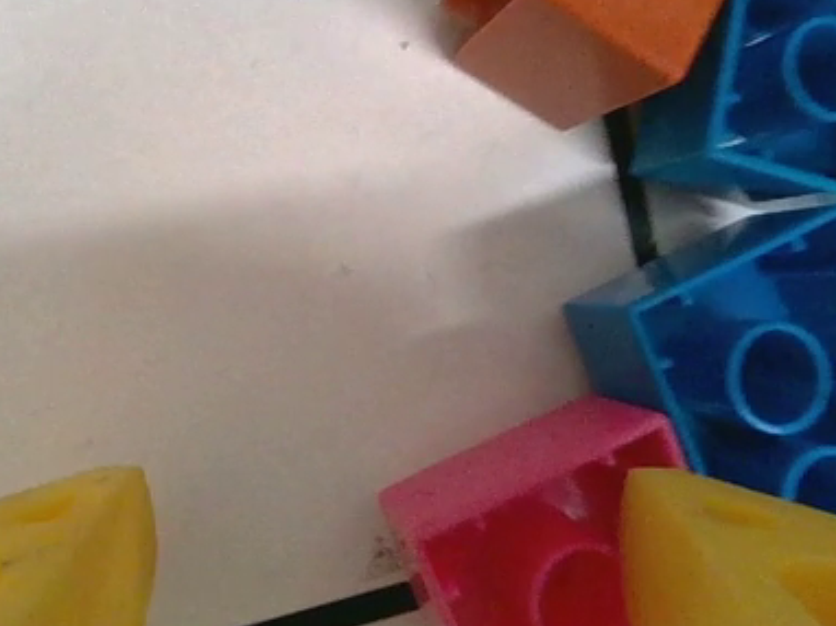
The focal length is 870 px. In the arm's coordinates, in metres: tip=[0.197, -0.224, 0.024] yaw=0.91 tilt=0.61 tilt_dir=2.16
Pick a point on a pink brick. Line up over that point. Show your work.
Pink brick: pixel (532, 563)
Going straight down, the gripper lands at: (350, 476)
Error right in the picture ~ 0.018 m
Error up in the picture ~ -0.007 m
Picture right, in the arm's axes = (cos(yaw), sin(yaw)) = (cos(0.91), sin(0.91)) = (0.614, 0.790)
Picture up, in the arm's axes = (-sin(yaw), cos(yaw)) = (-0.790, 0.614)
Move = error right * picture right + error up * picture up = 0.018 * (0.614, 0.790) + (-0.007) * (-0.790, 0.614) = (0.017, 0.010) m
Goal = tip + move = (0.197, -0.224) + (0.017, 0.010) = (0.214, -0.214) m
Length of the move = sqrt(0.017**2 + 0.010**2) = 0.01972 m
Lined up before moving (within 0.02 m)? 0.01972 < 0.02, so yes
